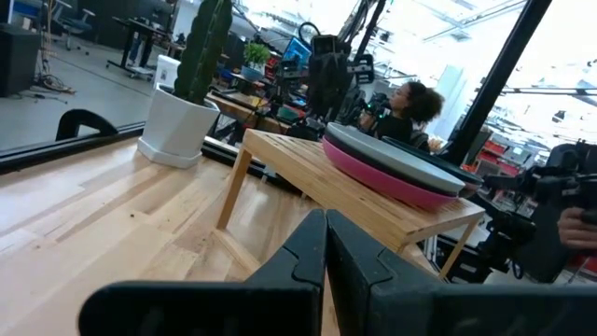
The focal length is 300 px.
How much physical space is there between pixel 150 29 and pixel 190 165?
5.479 m

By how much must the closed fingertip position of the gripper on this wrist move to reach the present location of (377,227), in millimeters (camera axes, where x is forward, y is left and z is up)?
(182, -64, -36)

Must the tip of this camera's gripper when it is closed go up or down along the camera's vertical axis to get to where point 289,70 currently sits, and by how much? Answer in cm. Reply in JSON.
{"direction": "up", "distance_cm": 22.5}

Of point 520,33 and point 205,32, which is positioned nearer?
point 205,32

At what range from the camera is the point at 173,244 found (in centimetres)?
40.5

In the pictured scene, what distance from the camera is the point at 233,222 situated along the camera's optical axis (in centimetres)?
51.9

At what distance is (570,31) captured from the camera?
3809mm

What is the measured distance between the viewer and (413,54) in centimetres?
482.2

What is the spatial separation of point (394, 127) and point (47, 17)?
471.8 centimetres

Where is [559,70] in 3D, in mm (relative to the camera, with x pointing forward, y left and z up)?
(3955, -3426, 1320)

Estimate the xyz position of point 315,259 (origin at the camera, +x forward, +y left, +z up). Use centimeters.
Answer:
(6.8, -0.3, -2.0)

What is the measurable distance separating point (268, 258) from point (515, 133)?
16.491ft

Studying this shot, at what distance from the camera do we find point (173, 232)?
429 mm

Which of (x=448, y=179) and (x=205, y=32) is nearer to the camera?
(x=448, y=179)

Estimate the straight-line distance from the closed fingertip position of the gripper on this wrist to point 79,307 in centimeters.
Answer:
28.6

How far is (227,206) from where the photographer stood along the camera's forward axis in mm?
455

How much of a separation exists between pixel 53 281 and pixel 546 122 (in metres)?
5.321

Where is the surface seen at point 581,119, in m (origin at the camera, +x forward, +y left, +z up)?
(3.891, -3.661, 0.667)

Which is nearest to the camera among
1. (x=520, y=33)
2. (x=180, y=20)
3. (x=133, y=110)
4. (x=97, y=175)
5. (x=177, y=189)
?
(x=97, y=175)

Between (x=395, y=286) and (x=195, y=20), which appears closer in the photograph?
(x=395, y=286)

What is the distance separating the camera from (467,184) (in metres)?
0.501

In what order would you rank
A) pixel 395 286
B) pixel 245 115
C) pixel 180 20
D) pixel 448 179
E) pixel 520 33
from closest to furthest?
pixel 395 286
pixel 448 179
pixel 520 33
pixel 245 115
pixel 180 20

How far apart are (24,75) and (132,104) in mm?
1109

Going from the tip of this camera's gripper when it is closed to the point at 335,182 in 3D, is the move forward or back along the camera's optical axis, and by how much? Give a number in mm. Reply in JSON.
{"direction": "forward", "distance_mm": 228}

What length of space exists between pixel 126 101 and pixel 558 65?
5743 mm

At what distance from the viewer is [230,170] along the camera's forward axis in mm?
748

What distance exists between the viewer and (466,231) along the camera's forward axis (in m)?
0.636
